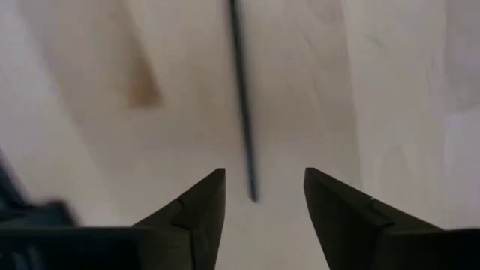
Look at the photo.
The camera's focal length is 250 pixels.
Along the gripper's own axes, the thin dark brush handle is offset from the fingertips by 13 millimeters to the left, 66 millimeters up and 27 millimeters forward.
